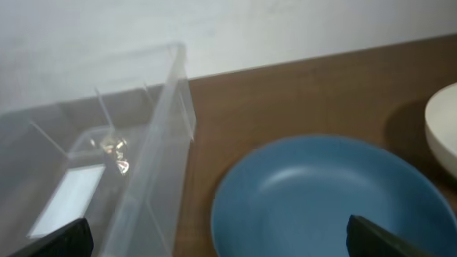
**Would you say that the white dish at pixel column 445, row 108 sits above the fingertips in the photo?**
Yes

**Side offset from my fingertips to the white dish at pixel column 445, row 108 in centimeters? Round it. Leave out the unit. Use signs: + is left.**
-29

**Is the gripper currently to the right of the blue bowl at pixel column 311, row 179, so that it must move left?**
No

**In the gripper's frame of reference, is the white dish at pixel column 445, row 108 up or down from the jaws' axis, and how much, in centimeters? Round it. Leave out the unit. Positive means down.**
3

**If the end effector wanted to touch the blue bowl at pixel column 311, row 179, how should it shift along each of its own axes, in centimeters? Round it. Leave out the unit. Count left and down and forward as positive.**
(-12, 10, 19)

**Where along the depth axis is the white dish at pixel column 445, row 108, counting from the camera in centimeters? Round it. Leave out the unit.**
32

